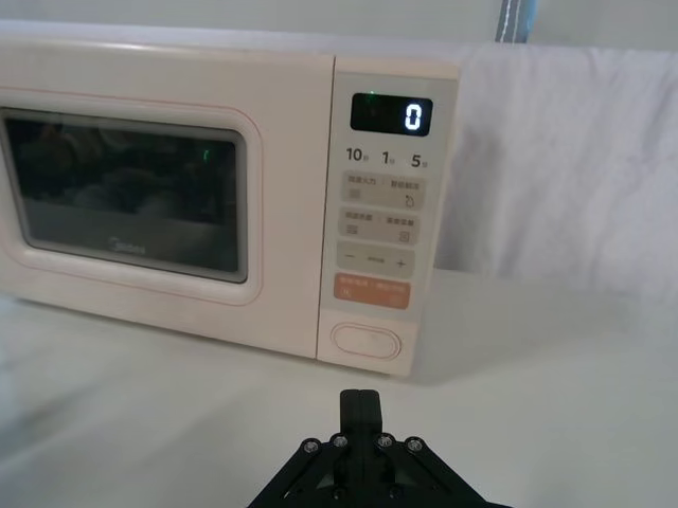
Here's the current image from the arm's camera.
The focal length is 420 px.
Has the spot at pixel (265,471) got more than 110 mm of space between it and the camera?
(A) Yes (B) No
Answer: (A)
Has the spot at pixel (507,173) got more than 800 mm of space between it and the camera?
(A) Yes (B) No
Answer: (B)
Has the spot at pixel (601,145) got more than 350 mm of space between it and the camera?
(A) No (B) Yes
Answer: (B)
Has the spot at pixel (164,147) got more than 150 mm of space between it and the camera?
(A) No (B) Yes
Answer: (B)
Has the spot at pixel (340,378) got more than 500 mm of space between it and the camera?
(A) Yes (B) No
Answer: (B)
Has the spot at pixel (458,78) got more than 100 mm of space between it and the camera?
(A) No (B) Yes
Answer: (B)
